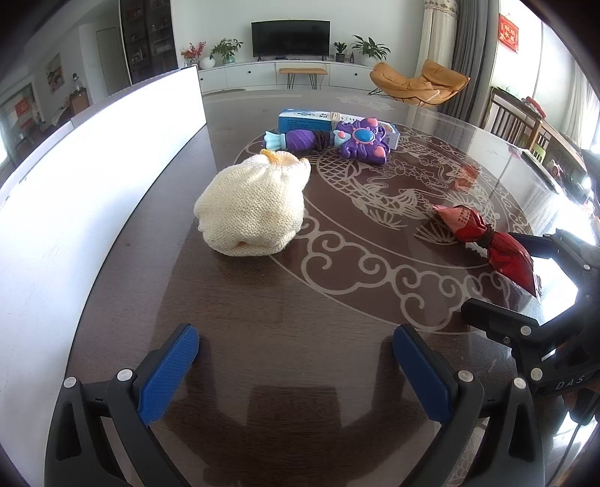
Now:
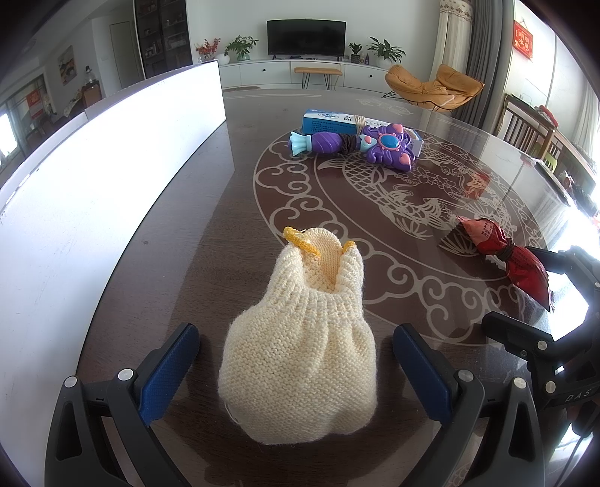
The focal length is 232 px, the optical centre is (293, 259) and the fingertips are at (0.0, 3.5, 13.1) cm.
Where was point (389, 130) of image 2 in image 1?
[363, 124]
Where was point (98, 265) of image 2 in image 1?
[84, 267]
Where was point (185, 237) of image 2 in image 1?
[165, 237]
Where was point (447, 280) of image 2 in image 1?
[423, 269]
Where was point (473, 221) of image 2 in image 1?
[449, 209]
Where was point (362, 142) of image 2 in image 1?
[336, 138]
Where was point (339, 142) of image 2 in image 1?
[313, 139]
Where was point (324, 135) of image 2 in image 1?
[298, 133]
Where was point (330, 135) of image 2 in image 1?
[304, 133]
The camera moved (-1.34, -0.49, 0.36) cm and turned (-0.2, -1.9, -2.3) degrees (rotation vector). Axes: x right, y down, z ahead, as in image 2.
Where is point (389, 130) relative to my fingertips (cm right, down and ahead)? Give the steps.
Match in image 1: (363, 124)
Lens distortion: too large to triangulate
Depth ≈ 19.7 cm
Right of the camera ≈ 9.9 cm
Down from the camera ≈ -13.4 cm
From the fingertips = (right, down, depth) − fingertips = (9.9, -13.4, 19.7) − (0.0, 3.5, 13.1) = (9.9, -16.9, 6.6) cm
Would the fingertips close on that exact spot? no
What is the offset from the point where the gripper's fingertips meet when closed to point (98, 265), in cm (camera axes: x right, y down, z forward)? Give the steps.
Match in image 1: (84, 267)
Lens distortion: too large to triangulate
Depth ≈ 12.1 cm
Right of the camera ≈ -13.9 cm
Down from the camera ≈ 0.4 cm
From the fingertips = (right, down, depth) − fingertips = (-13.9, 0.4, 12.1) − (0.0, 3.5, 13.1) = (-13.9, -3.1, -1.0) cm
Would the fingertips close on that exact spot? no
